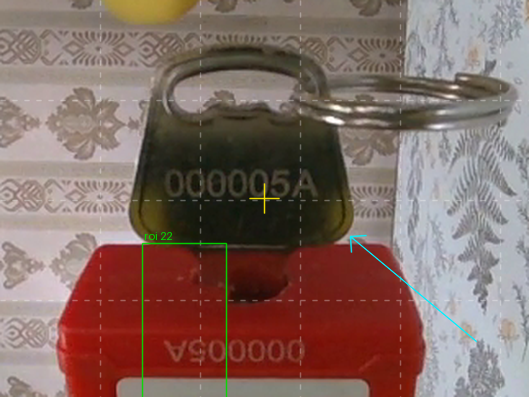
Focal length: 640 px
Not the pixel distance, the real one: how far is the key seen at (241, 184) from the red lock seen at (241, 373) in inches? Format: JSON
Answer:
{"value_in": 0.9}
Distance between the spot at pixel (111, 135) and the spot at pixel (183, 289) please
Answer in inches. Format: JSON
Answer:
{"value_in": 22.1}
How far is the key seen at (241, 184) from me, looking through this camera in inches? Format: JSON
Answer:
{"value_in": 3.0}
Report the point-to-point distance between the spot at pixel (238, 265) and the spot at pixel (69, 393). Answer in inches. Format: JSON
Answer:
{"value_in": 0.9}
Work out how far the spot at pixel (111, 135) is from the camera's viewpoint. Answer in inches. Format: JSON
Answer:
{"value_in": 24.1}
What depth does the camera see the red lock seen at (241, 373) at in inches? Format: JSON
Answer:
{"value_in": 2.6}
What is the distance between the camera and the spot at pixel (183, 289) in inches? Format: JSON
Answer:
{"value_in": 2.9}
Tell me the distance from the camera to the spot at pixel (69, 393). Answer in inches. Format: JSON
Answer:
{"value_in": 2.7}
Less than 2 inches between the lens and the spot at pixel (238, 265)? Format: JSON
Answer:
{"value": false}
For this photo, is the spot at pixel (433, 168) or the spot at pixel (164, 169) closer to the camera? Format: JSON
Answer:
{"value": "spot at pixel (164, 169)"}
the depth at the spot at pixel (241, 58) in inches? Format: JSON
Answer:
{"value_in": 3.0}
